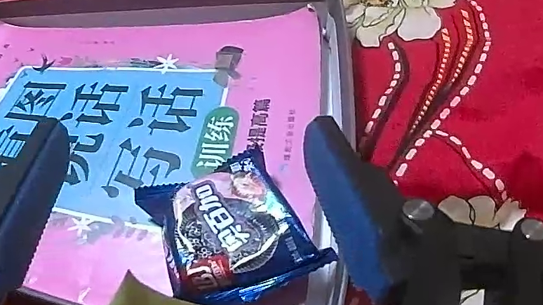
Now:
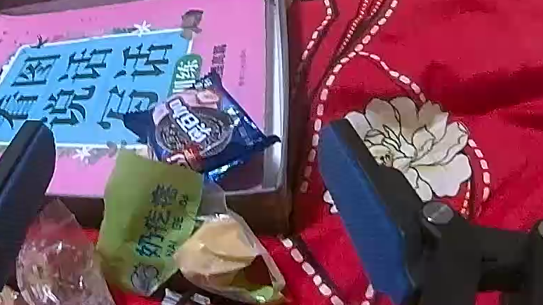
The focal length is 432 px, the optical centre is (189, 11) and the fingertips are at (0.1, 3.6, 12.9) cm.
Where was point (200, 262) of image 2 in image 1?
out of view
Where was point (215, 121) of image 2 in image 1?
[255, 224]
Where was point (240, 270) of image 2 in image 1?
out of view
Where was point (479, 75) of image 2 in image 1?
out of view
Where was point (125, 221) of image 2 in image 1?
out of view
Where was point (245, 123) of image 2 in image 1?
[294, 232]
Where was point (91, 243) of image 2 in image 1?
out of view
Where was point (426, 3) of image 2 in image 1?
[512, 69]
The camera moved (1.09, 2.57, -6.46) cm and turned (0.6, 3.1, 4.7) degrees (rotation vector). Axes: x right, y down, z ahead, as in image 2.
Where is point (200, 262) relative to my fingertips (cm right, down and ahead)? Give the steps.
In image 1: out of view, so can't triangulate
Depth ≈ 15.3 cm
Right of the camera ≈ 0.4 cm
Down from the camera ≈ 10.1 cm
From the fingertips = (right, down, depth) − fingertips = (0.4, 10.1, 15.3) − (0.1, 3.6, 12.9) = (0.3, 6.5, 2.4) cm
Would the fingertips close on that exact spot? no
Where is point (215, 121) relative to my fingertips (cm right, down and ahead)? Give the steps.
In image 1: (255, 224)
Lens distortion: too large to triangulate
Depth ≈ 21.8 cm
Right of the camera = (x − centre x) × depth ÷ focal length = (215 − 189) × 21.8 ÷ 432 = 1.3 cm
Down from the camera = (y − centre y) × depth ÷ focal length = (121 − 11) × 21.8 ÷ 432 = 5.6 cm
From the fingertips = (right, down, depth) − fingertips = (1.3, 5.6, 21.8) − (0.1, 3.6, 12.9) = (1.2, 2.0, 8.9) cm
Would the fingertips close on that exact spot? no
